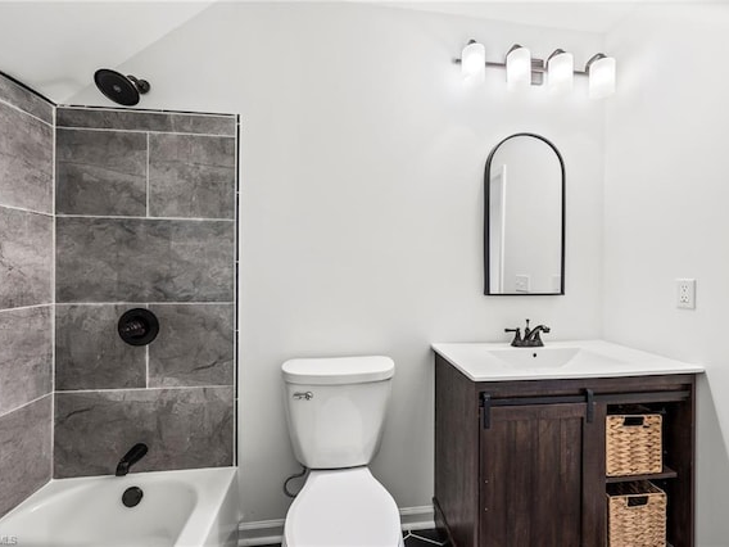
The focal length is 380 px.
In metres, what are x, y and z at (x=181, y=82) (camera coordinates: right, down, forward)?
(-0.78, -0.82, 1.64)

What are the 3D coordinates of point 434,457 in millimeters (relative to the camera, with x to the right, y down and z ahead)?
(330, 867, 1768)

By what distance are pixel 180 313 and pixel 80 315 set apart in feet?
1.27

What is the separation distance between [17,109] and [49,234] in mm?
459

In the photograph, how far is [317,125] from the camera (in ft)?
5.63

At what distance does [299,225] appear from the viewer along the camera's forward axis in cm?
170

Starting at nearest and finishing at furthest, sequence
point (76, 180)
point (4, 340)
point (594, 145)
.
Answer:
point (4, 340), point (76, 180), point (594, 145)

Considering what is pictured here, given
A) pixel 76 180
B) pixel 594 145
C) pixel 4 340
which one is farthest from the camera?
pixel 594 145

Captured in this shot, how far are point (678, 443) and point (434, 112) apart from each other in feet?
5.54

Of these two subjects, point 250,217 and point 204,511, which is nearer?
point 204,511

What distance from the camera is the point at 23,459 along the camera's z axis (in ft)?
4.62

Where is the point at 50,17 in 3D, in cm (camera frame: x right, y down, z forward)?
(-106, -87, 130)

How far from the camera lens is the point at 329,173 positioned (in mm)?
1722

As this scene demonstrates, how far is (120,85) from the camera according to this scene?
1413mm

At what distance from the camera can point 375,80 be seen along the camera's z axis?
174 centimetres

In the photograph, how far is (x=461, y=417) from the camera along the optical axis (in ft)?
4.63

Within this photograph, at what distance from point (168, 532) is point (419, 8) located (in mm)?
2480

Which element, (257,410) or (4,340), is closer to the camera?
(4,340)

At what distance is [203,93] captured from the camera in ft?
5.41

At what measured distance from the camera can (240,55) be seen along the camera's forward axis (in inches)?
65.7

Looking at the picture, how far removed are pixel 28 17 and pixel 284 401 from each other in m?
1.62

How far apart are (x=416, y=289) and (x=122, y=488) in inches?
57.5
